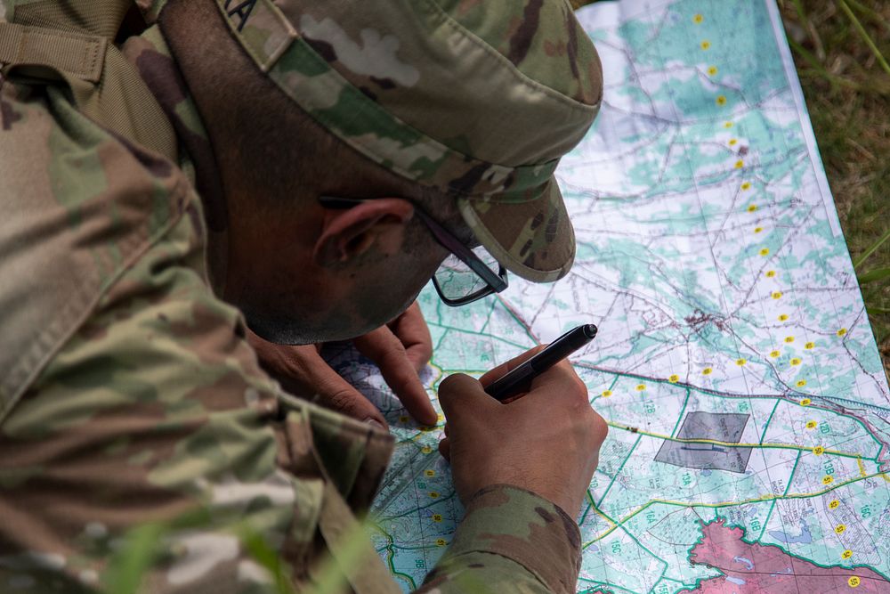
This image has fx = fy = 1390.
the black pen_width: 0.5 in
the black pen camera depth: 36.2 in
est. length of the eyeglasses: 5.1 in
